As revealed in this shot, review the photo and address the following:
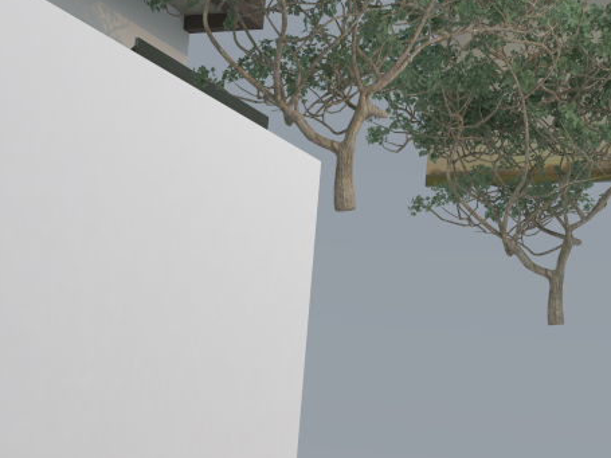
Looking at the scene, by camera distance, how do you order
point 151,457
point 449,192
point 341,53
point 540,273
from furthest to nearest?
1. point 449,192
2. point 540,273
3. point 341,53
4. point 151,457

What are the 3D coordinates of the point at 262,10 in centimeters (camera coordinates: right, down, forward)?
(-40, -195, 1088)

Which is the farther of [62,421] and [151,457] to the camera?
[151,457]

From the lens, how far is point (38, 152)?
4833 millimetres

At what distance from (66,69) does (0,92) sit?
485 mm

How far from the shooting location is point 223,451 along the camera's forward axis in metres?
6.54

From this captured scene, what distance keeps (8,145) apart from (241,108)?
8.97 metres

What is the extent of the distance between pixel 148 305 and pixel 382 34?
497 cm

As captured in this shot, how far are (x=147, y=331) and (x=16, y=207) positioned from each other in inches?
48.3

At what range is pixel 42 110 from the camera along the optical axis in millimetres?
4858

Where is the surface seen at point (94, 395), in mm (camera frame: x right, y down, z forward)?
(-951, 748, 5261)

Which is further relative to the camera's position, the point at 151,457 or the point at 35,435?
the point at 151,457

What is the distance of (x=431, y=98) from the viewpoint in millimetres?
16309

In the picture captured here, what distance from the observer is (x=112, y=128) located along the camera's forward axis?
17.6 feet

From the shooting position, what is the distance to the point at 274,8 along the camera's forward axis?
35.7 feet

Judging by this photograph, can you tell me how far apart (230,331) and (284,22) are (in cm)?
338

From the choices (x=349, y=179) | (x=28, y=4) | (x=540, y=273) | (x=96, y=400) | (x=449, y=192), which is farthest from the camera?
(x=449, y=192)

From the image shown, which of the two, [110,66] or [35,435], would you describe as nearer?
[35,435]

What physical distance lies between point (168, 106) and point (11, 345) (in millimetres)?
1686

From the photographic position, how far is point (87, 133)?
519 centimetres

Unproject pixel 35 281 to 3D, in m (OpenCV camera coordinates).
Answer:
(-1.11, 0.21, 4.82)

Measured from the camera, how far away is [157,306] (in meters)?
5.80

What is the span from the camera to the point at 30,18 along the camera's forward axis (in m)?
4.78
